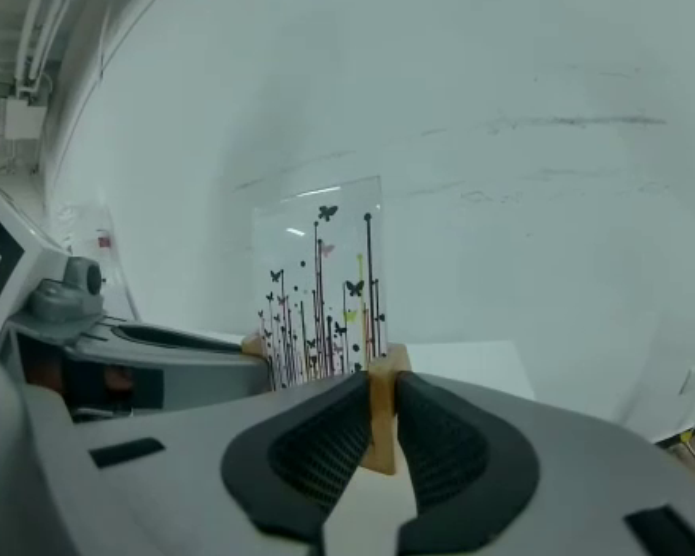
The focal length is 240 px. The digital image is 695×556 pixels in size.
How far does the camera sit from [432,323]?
492 mm

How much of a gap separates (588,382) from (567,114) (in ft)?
1.948

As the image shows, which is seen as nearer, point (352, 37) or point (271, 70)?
point (352, 37)

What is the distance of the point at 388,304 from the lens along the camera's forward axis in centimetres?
52.1

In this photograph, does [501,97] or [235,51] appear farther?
[235,51]

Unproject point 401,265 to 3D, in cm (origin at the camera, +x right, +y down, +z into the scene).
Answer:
(11.0, -2.5, 48.0)

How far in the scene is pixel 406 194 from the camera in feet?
1.411

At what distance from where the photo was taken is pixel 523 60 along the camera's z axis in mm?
255

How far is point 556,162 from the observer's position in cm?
29.7

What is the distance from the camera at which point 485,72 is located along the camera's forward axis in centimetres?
29.4

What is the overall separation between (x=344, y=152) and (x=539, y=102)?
1.286 ft

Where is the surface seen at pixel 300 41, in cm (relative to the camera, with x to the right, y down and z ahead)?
(-13.1, -53.1, 40.0)

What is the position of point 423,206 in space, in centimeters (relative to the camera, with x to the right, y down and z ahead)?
(14.3, -13.5, 42.5)

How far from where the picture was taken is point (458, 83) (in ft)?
1.053

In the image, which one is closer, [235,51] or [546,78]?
[546,78]

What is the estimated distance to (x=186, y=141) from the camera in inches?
24.64

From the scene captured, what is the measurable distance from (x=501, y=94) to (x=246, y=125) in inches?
22.91

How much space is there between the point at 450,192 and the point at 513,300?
0.250 meters

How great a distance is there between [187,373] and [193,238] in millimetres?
781

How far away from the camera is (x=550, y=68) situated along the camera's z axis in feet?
0.783

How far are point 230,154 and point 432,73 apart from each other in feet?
1.738

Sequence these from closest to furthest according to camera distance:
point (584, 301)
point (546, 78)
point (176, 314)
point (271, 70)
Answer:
1. point (546, 78)
2. point (584, 301)
3. point (271, 70)
4. point (176, 314)

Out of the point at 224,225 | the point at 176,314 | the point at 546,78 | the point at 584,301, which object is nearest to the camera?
the point at 546,78
